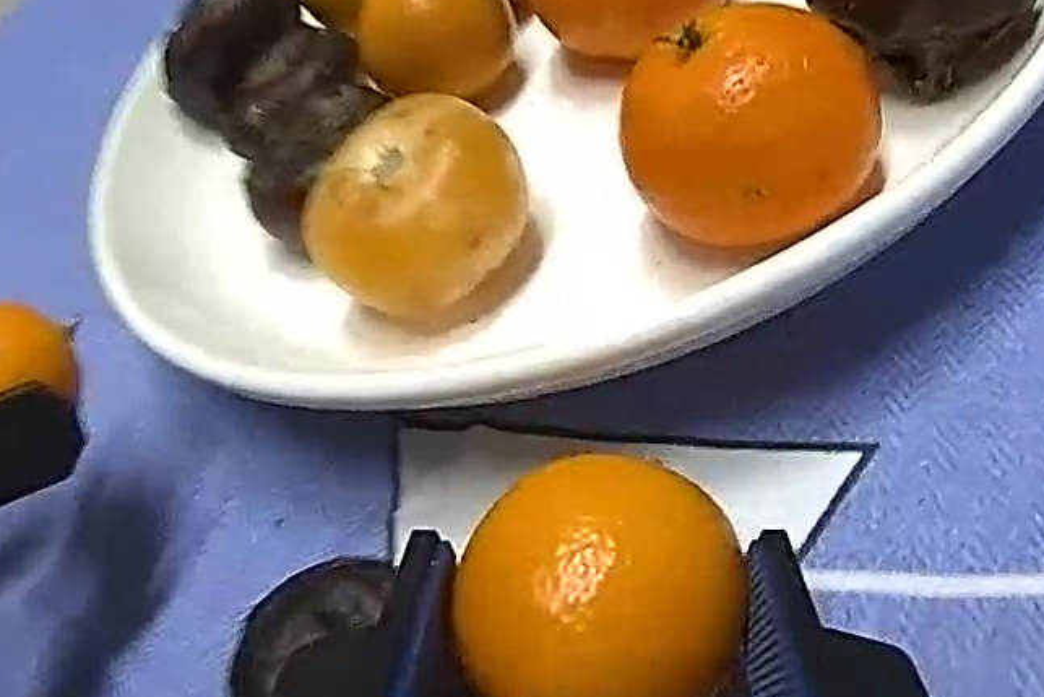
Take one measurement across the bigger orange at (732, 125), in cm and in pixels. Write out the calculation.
Physical size: about 4.4 cm
Edges: (619, 125), (880, 125)
Apparent size = 880 - 619 = 261 px
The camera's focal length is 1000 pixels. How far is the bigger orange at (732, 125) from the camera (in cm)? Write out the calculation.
Distance = focal length * physical size / apparent size = 1000 * 4.4 / 261 = 16.9 cm
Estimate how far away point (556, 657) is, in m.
0.107
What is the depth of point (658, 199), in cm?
17.0
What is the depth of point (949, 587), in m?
0.135
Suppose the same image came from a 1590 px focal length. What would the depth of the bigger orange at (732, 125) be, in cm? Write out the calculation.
Distance = focal length * physical size / apparent size = 1590 * 4.4 / 261 = 26.8 cm
